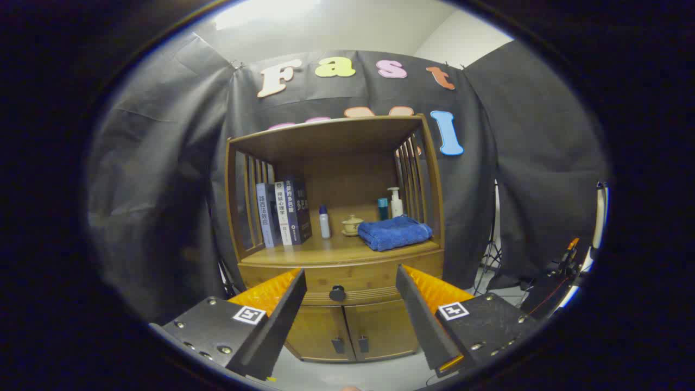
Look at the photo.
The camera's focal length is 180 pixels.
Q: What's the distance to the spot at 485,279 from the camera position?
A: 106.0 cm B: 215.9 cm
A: A
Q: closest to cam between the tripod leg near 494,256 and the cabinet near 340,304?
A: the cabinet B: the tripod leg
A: A
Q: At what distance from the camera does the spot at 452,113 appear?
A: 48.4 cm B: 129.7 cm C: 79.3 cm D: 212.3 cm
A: C
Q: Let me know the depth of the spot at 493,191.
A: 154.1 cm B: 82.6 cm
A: B
